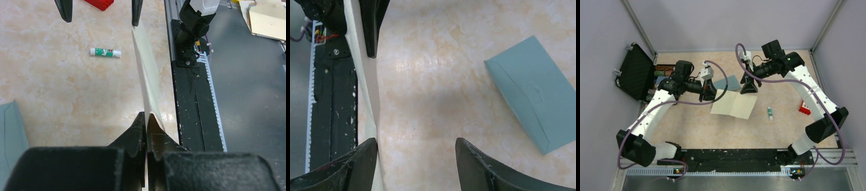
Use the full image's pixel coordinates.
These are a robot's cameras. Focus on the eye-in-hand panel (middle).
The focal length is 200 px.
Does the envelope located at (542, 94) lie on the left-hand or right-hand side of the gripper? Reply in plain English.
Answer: The side of the gripper that the envelope located at (542, 94) is on is the right.
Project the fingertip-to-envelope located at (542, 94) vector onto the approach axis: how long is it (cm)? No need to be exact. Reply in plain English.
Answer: Projected onto the approach axis, the distance from the fingertips to the envelope located at (542, 94) comes to 21 cm.
